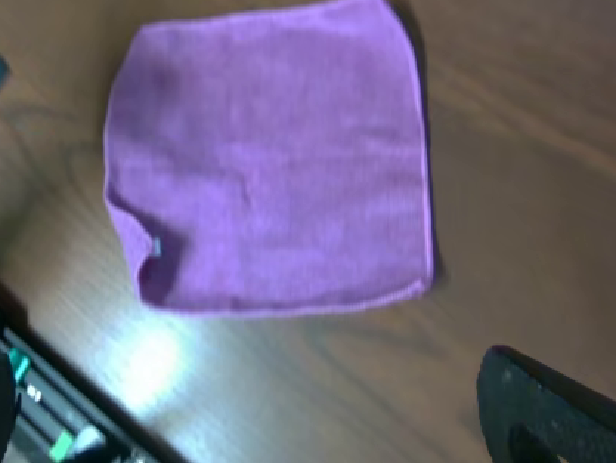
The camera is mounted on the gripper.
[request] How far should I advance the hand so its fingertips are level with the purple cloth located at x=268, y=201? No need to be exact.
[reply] approx. 33 centimetres
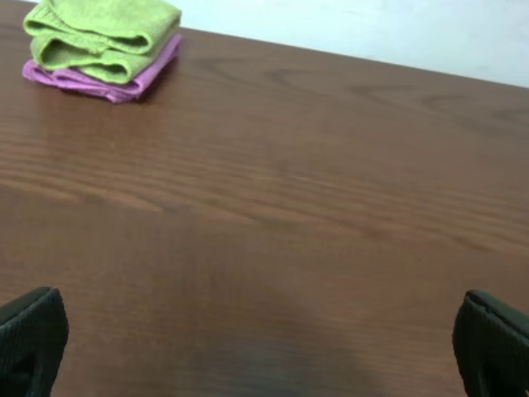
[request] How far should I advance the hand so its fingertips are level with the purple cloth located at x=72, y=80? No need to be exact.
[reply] approx. 33 centimetres
